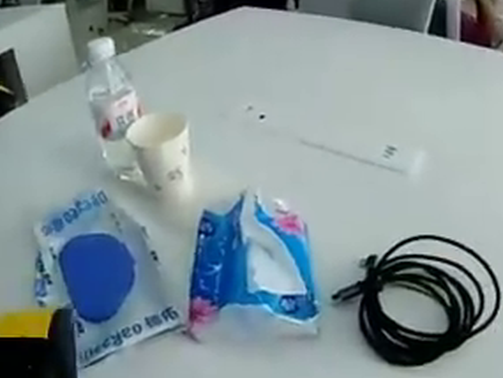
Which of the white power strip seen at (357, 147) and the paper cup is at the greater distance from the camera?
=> The white power strip
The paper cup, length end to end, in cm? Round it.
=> Approximately 10 centimetres
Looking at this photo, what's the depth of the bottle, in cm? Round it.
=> Approximately 39 centimetres
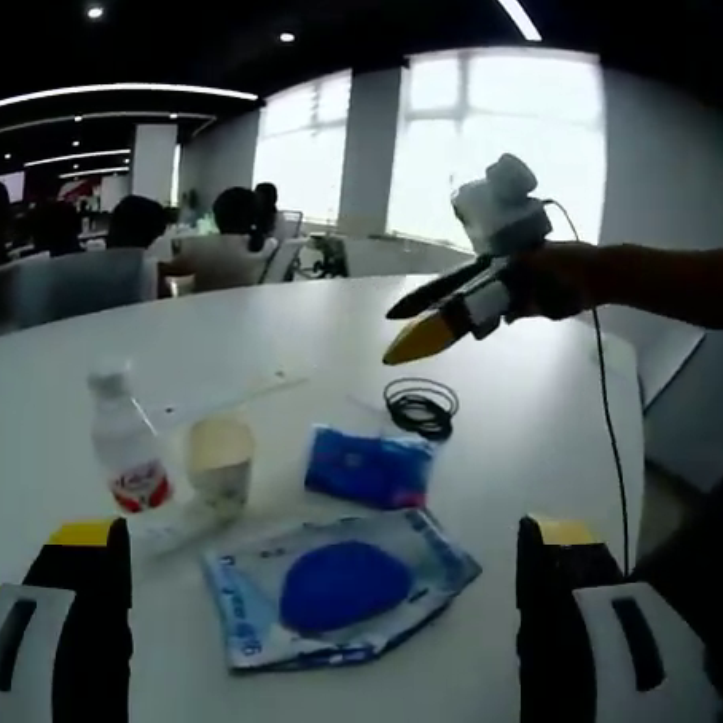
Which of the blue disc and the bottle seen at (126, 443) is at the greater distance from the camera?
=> The blue disc
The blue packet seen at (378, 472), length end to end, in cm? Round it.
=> Approximately 13 centimetres
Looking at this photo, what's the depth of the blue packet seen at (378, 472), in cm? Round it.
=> Approximately 35 centimetres
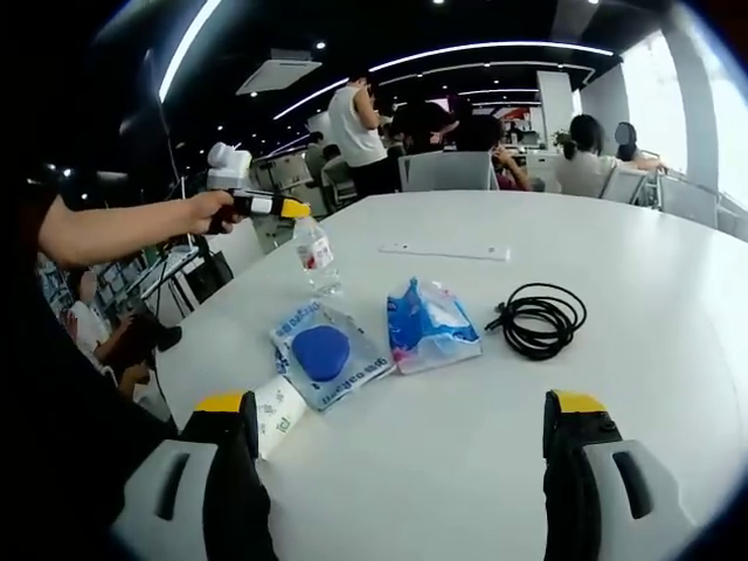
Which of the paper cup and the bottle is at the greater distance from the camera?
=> The bottle
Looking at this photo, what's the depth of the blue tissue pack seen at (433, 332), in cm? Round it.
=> Approximately 27 centimetres
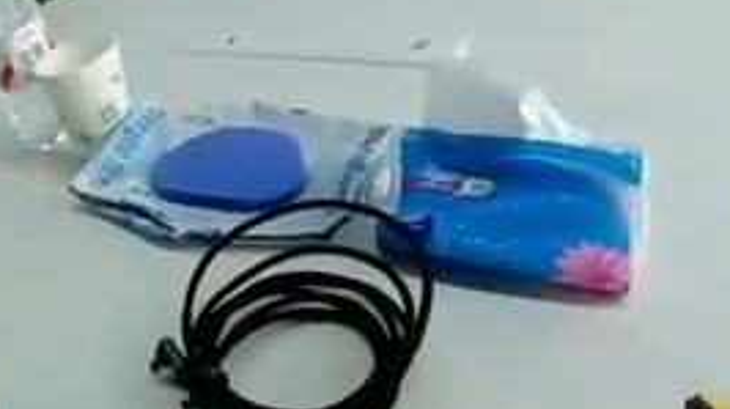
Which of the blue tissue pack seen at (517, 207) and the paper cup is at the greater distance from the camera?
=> The paper cup
